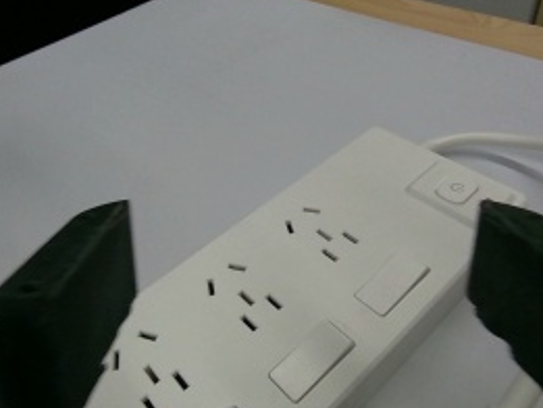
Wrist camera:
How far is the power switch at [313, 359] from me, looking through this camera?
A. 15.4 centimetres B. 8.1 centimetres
A. 15.4 centimetres
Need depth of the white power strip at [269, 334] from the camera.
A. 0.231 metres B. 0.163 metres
B. 0.163 metres
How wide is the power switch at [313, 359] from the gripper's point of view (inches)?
0.5 inches
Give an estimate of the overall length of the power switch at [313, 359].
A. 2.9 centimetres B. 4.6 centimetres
A. 2.9 centimetres
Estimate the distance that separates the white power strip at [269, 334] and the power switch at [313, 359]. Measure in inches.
0.7 inches
